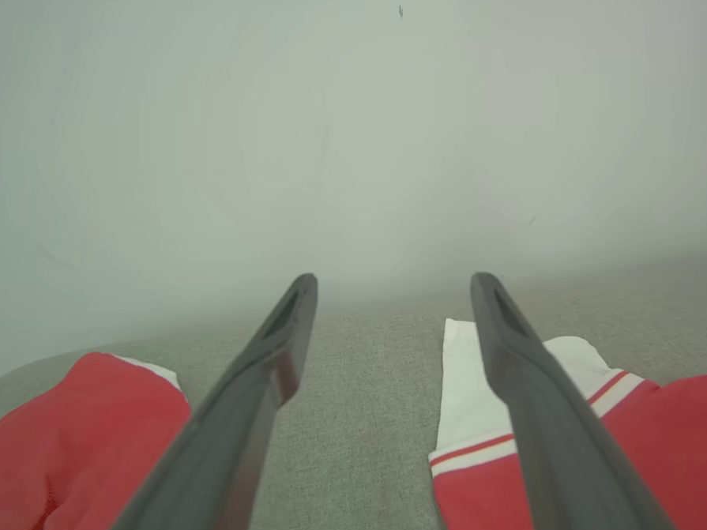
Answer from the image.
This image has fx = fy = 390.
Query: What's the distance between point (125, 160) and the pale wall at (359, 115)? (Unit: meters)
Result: Roughly 0.242m.
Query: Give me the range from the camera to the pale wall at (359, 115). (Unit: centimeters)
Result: The camera is 40.1cm from the pale wall at (359, 115).
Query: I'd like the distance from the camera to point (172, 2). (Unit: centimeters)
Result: Roughly 34.3cm from the viewpoint.
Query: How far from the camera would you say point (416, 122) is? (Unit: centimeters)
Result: Approximately 40.9cm.
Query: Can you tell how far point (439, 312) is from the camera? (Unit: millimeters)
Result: The depth is 346mm.
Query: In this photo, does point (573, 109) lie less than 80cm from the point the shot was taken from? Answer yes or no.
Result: yes
